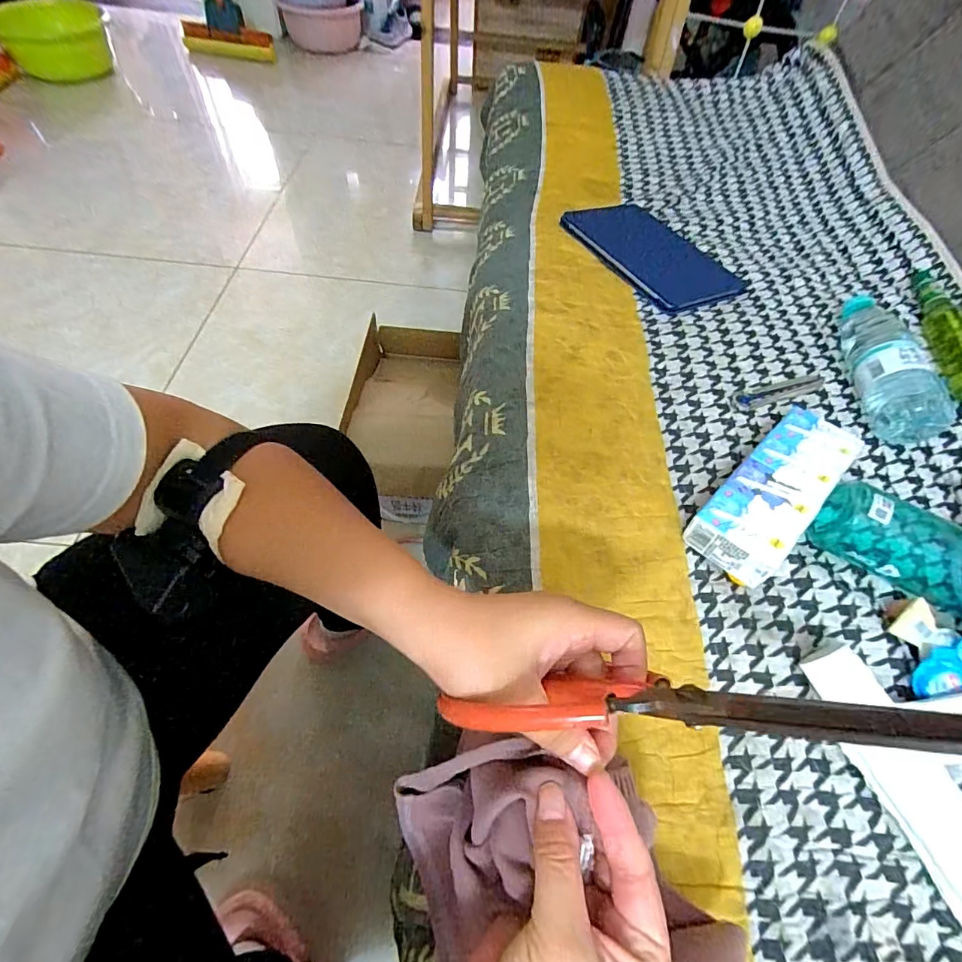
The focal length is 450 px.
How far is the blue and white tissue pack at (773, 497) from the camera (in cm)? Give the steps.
Edges: (824, 419), (716, 570)
True span ≈ 17.6 cm
Span in the image = √((824 - 716)² + (570 - 419)²) = 186 px
Distance = focal length · true span / span in the image = 450 · 17.6 / 186 = 42.6 cm
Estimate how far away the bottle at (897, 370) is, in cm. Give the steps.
Edges: (850, 298), (925, 442)
True span ≈ 19.3 cm
Span in the image = √((925 - 850)² + (442 - 298)²) = 162 px
Distance = focal length · true span / span in the image = 450 · 19.3 / 162 = 53.6 cm
